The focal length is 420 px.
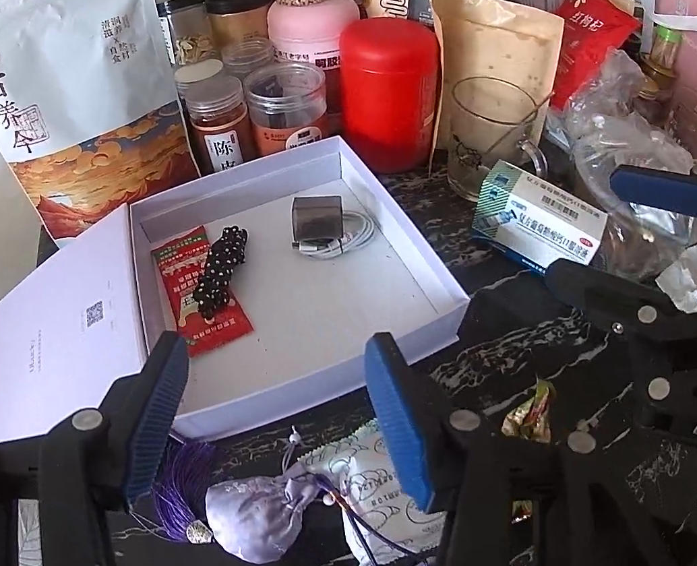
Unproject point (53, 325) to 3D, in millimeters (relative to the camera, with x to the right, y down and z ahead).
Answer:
(-255, 47, 297)

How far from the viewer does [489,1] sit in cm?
32.2

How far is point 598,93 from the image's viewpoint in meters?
0.332

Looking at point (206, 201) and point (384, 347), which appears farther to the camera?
point (206, 201)

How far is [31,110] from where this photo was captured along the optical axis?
0.248 metres

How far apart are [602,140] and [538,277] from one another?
0.476ft

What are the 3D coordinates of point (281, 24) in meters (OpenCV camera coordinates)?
(-0.064, -0.275, 0.377)

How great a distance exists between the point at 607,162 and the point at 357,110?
0.838 feet

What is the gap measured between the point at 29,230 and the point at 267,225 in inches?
17.60

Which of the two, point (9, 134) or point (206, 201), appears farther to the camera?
point (206, 201)

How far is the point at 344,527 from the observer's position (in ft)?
0.820

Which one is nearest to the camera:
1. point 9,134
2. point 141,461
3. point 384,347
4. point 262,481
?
point 141,461

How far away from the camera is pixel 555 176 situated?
44.0cm

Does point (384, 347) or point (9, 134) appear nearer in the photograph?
point (384, 347)

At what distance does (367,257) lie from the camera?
0.379m

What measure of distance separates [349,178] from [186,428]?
0.290 m

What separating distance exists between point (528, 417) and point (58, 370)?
0.342 meters

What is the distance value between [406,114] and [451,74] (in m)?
0.065

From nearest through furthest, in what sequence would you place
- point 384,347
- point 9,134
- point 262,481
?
point 384,347 → point 262,481 → point 9,134

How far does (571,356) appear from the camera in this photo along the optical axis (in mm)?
321

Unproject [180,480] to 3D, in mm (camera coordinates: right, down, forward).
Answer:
(-111, 145, 254)

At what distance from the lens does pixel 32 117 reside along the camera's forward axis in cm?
25.2

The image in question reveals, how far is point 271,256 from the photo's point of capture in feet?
1.253
